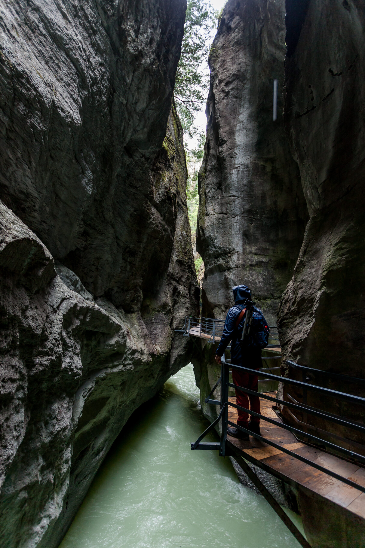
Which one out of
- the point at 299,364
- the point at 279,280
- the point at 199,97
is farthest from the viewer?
the point at 199,97

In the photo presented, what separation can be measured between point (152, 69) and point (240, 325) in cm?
504

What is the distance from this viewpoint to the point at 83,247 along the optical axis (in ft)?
15.3

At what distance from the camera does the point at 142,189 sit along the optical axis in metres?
5.99

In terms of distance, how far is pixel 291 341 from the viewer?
378cm

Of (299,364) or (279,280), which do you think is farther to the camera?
(279,280)

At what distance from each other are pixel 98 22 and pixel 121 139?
1.59 m

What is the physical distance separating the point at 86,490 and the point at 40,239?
503 cm

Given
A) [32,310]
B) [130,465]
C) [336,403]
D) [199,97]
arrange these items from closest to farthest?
1. [32,310]
2. [336,403]
3. [130,465]
4. [199,97]

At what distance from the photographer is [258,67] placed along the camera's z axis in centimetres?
952

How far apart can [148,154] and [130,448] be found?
786cm

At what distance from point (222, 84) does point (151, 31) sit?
7246mm

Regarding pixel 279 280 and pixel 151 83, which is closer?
pixel 151 83

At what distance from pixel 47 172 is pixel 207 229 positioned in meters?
7.53

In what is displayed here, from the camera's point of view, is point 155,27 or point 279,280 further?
point 279,280

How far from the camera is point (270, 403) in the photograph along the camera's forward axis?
447 cm

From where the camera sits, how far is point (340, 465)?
224cm

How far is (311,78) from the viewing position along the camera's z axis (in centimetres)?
385

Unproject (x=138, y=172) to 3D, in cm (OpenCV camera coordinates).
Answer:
(-102, -238, 578)

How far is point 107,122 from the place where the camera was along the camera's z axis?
424cm

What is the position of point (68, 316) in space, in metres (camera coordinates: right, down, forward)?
(-1.48, 0.56, 3.21)

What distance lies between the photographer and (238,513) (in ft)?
16.7

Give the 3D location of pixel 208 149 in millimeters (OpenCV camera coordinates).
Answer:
(1217, -5835, 11570)
